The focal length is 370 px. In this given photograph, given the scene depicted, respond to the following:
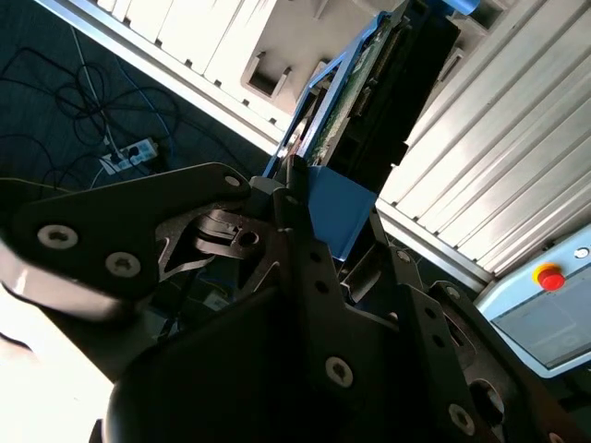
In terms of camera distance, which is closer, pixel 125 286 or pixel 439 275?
pixel 125 286

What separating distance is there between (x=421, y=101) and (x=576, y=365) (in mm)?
668

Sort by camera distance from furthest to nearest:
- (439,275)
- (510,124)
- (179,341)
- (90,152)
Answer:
(439,275) → (90,152) → (510,124) → (179,341)

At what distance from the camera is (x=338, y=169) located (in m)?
0.133

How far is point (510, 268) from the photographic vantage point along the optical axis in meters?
0.539

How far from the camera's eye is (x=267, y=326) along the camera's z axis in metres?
0.078

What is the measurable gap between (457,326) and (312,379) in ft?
0.223

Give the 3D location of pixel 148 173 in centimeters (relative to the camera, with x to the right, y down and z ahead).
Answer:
(-56.0, -17.8, 139.5)

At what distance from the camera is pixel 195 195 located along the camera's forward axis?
0.321ft

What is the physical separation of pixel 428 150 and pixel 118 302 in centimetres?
45.6

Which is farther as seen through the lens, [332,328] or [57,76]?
[57,76]

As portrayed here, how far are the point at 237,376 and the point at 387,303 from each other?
0.057m

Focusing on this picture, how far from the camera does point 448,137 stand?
45.1cm

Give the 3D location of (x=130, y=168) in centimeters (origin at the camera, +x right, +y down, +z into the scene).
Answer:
(-62.7, -19.6, 139.3)

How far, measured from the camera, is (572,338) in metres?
0.560

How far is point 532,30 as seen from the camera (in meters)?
0.386

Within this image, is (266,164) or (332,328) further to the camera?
(266,164)

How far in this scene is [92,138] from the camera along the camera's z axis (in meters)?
1.357

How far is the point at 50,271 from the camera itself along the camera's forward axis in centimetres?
6.2

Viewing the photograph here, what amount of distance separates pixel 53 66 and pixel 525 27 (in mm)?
1408

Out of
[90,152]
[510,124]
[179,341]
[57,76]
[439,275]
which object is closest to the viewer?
[179,341]

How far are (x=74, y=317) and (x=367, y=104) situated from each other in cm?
11.2

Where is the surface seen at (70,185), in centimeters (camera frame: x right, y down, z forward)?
(-89.7, -13.9, 145.2)
